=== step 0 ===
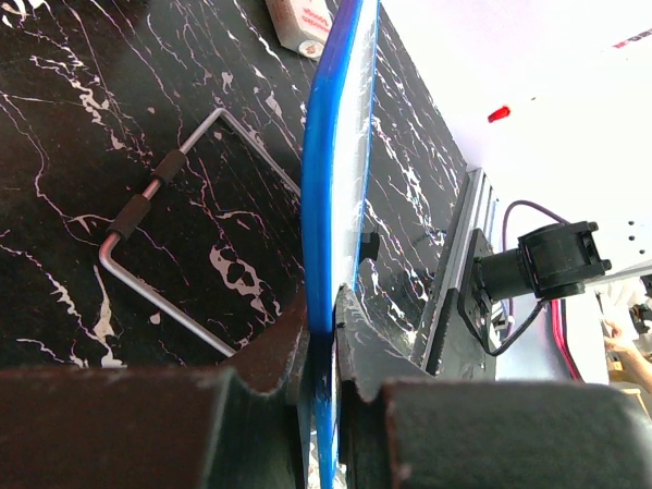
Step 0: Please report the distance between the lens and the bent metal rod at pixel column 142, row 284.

It's about 215 mm away.

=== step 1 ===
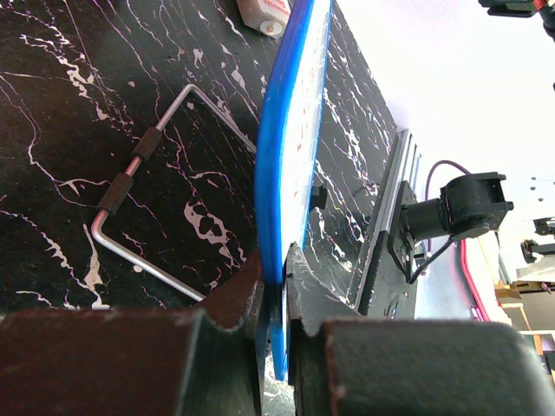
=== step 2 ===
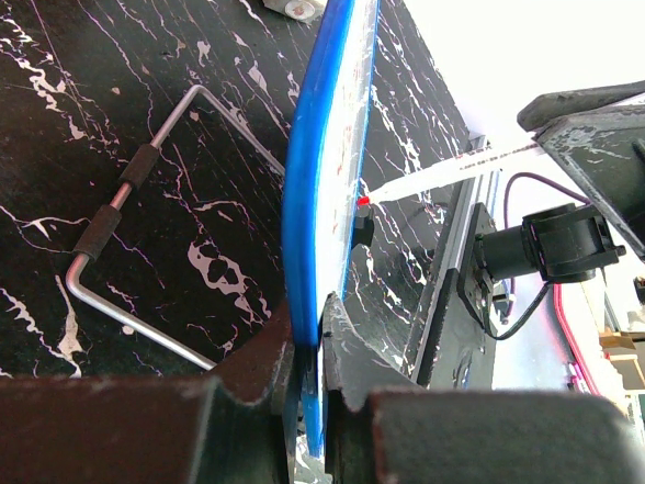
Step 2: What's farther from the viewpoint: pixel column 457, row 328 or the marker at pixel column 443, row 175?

Farther: pixel column 457, row 328

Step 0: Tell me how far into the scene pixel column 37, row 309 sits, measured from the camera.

176 mm.

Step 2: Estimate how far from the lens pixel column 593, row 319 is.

Close to 1045 mm.

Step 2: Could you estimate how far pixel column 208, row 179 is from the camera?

Pixel column 208, row 179 sits about 259 mm away.

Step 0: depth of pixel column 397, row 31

Looks like 685 mm.

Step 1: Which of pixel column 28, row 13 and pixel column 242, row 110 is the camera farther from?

Probably pixel column 242, row 110.

